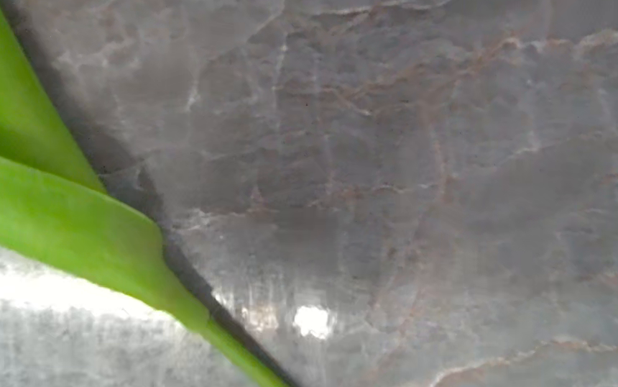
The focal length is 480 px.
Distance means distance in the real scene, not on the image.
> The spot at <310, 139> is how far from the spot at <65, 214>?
Estimated: 5.7 cm.
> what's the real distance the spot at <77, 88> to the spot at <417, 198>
About 8.3 cm, straight-line.
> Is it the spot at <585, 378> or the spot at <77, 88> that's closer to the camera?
The spot at <77, 88>, it seems.
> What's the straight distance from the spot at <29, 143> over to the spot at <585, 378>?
I'd say 15.3 cm.
